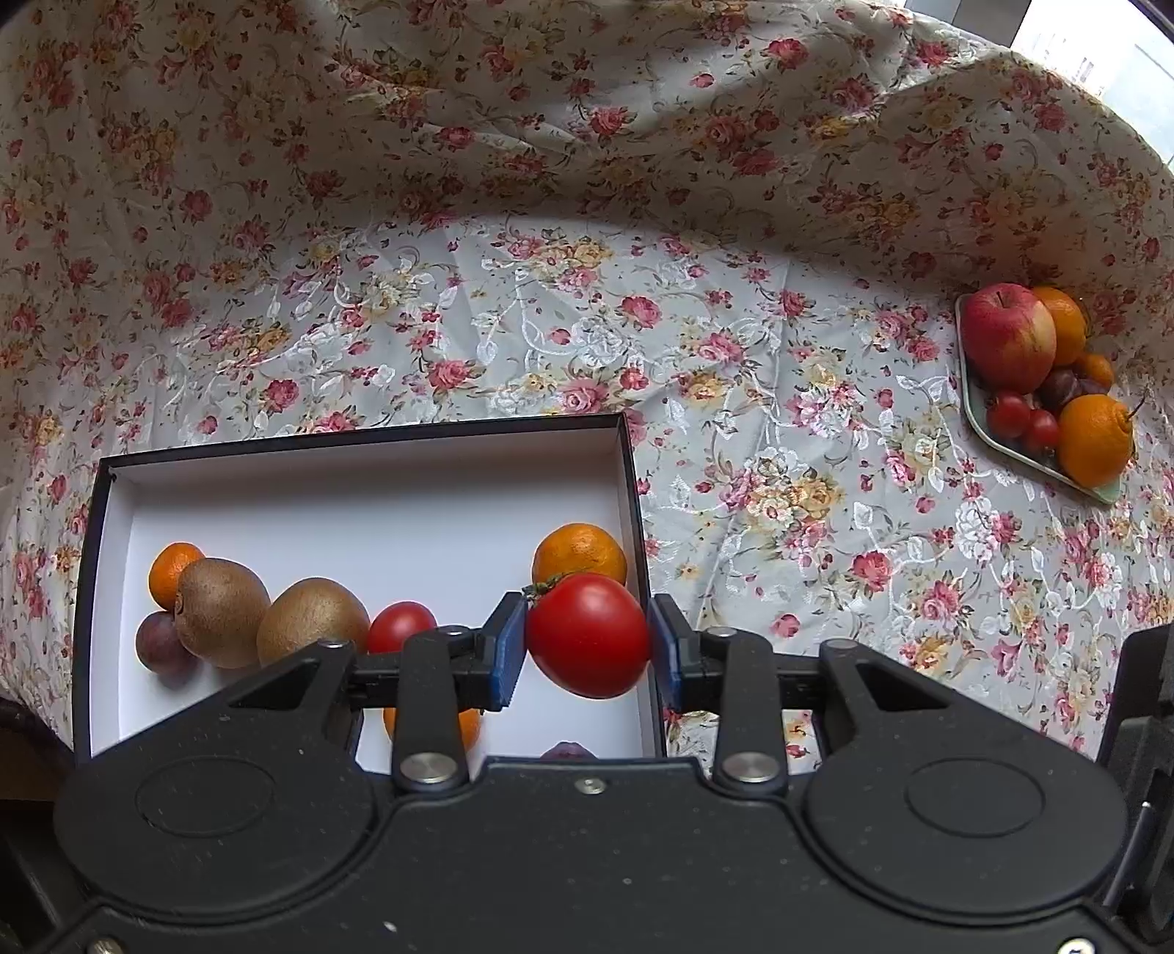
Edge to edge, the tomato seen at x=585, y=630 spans 3.1 centimeters.
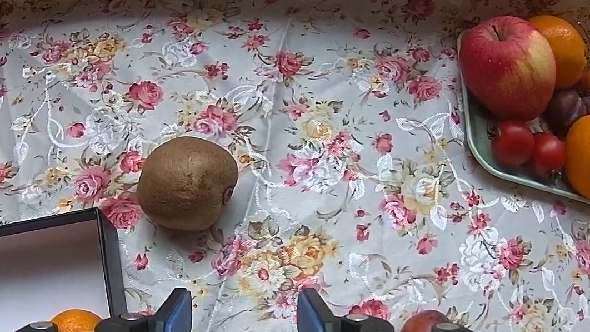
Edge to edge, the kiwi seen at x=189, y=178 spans 4.9 centimeters.
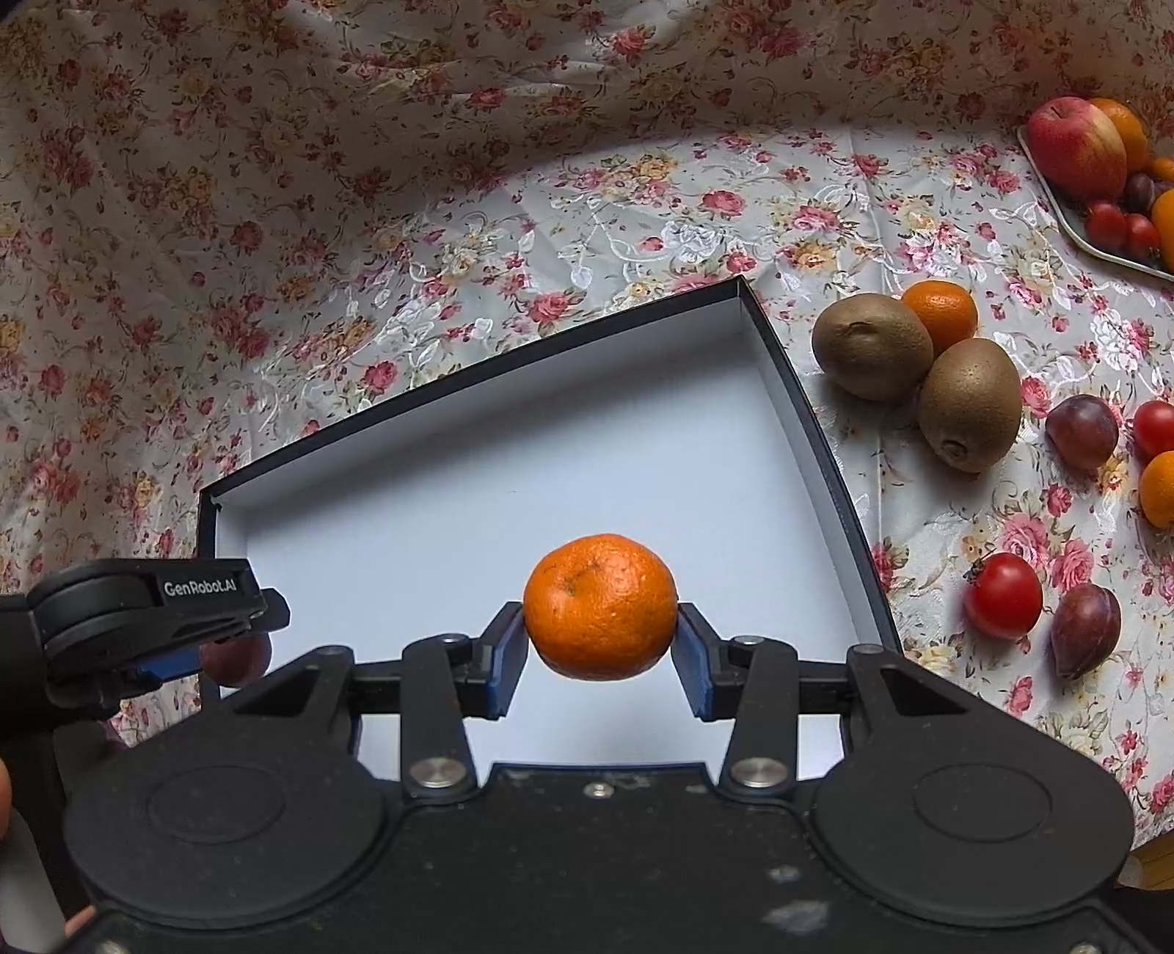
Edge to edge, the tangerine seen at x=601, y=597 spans 3.4 centimeters.
